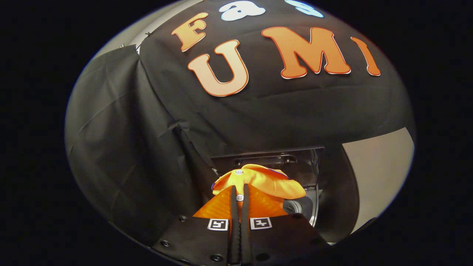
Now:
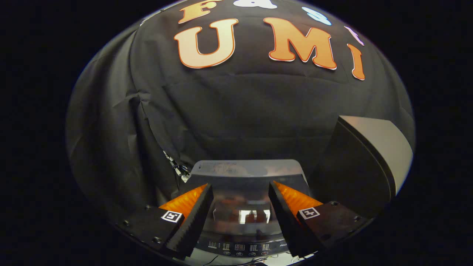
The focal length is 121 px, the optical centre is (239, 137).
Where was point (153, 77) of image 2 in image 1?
[186, 107]
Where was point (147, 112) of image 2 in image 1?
[190, 137]
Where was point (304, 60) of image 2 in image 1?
[317, 71]
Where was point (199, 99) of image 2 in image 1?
[232, 121]
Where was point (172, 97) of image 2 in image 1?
[208, 121]
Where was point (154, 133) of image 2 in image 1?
[199, 152]
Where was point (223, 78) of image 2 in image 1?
[248, 103]
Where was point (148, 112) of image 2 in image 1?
[191, 136]
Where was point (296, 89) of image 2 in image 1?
[316, 103]
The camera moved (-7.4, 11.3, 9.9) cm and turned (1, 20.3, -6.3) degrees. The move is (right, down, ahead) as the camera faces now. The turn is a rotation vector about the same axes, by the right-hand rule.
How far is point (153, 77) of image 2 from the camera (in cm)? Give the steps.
Match in image 1: (186, 107)
Lens distortion: too large to triangulate
Depth: about 46.3 cm
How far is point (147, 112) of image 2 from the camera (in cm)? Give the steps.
Match in image 1: (190, 137)
Lens distortion: too large to triangulate
Depth: about 51.8 cm
